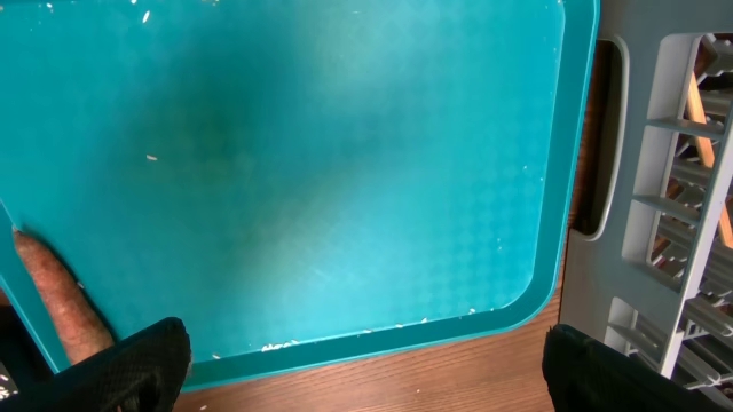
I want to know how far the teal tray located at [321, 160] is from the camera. 26.1 cm
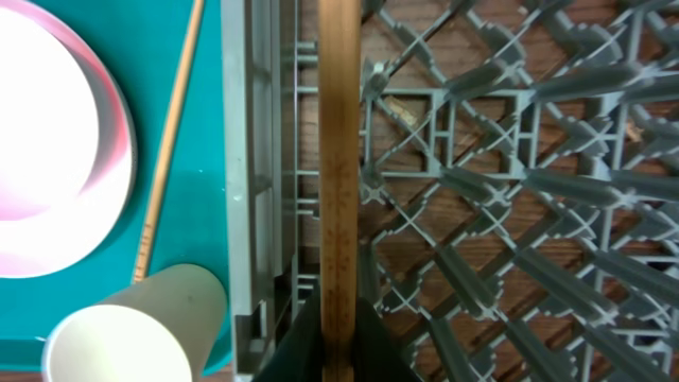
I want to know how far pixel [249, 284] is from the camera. 14.6 cm
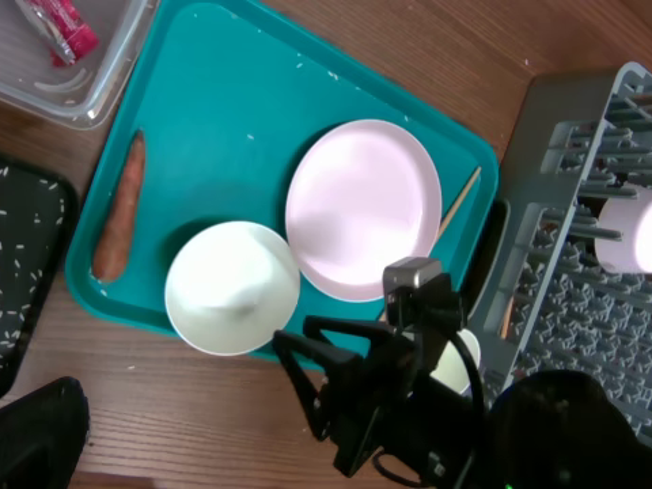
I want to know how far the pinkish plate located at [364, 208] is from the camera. 47.1 cm
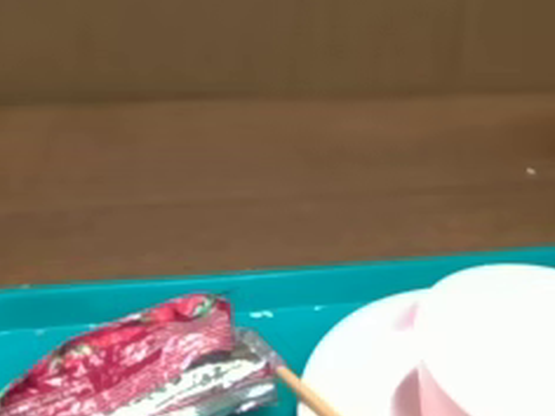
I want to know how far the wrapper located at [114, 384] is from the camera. 29.0 cm
